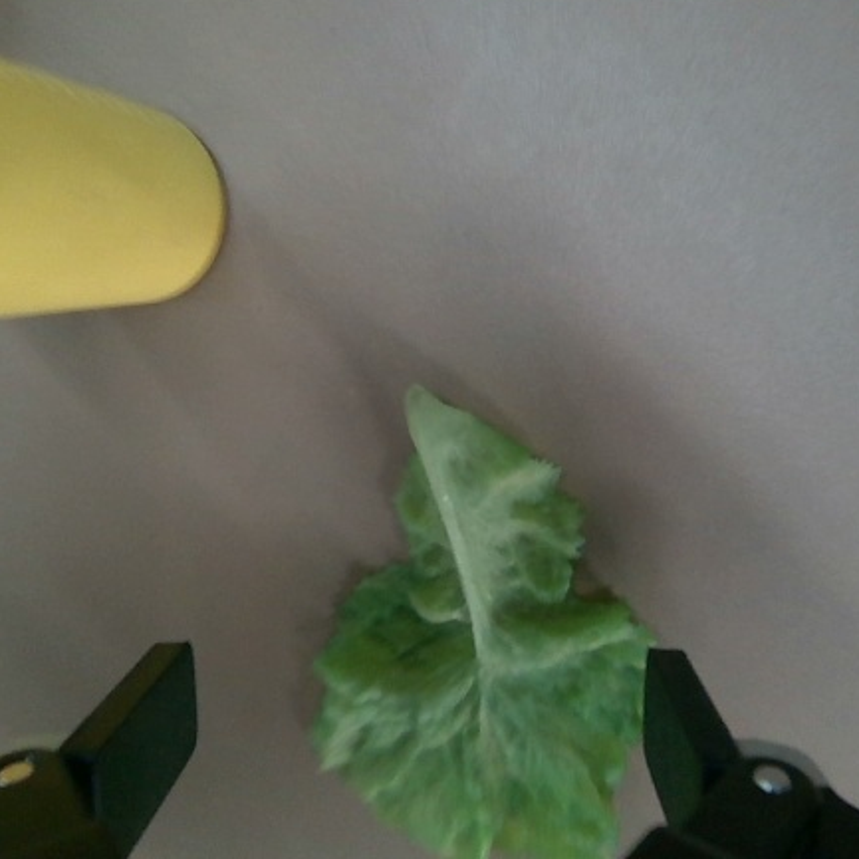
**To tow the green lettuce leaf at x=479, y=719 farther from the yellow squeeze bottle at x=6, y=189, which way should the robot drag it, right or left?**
Right

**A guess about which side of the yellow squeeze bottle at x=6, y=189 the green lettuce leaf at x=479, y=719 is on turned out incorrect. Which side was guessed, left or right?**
Left

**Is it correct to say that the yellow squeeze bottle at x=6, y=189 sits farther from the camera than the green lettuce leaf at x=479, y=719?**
No

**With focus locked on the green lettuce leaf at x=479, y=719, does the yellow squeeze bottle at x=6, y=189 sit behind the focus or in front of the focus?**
In front of the focus

